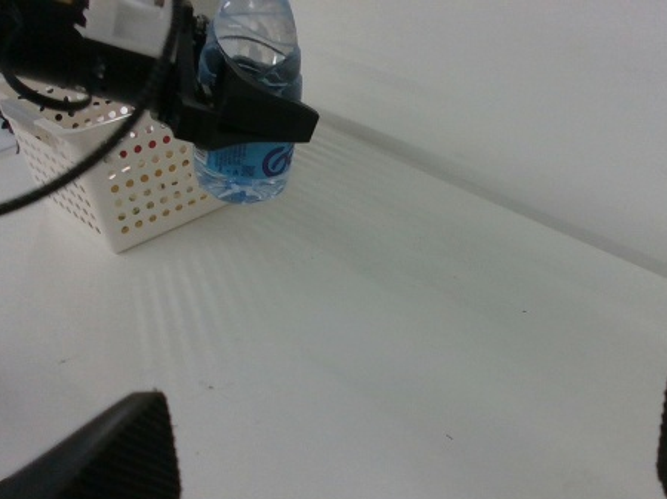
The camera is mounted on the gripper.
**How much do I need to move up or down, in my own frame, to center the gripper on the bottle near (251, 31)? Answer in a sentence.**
Moving 2.7 inches up aligns it.

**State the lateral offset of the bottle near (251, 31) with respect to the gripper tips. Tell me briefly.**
Something like 3.3 inches to the left.

